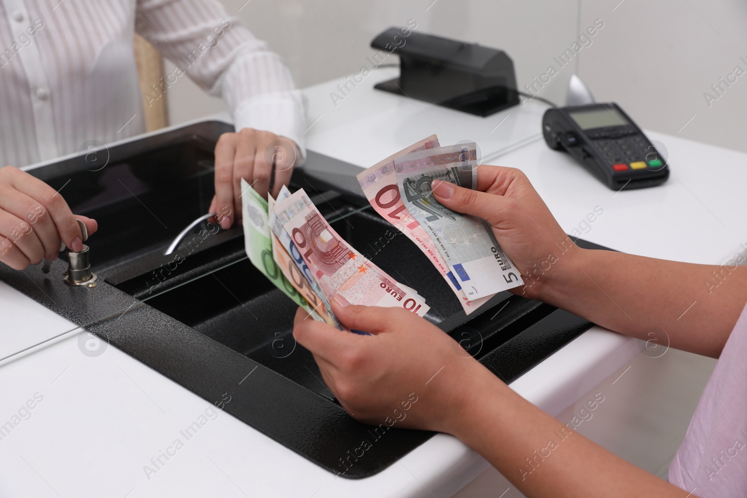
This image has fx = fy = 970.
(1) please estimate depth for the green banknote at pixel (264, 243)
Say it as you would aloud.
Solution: Six hundred eighty-nine millimetres
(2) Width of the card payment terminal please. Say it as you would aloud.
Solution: Seventy-two millimetres
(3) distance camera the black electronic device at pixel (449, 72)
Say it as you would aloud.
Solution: One thousand one hundred eighteen millimetres
